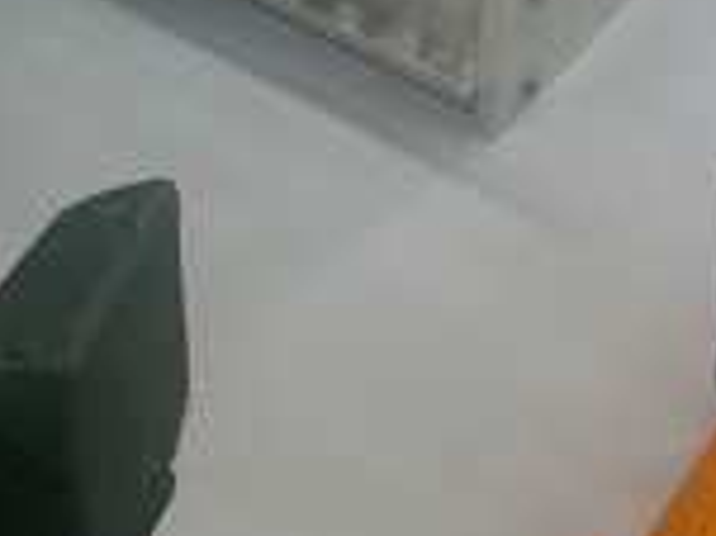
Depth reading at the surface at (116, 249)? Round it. 0.09 metres
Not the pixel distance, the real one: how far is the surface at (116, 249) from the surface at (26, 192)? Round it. 0.18 metres
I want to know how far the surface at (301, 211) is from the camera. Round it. 0.25 metres
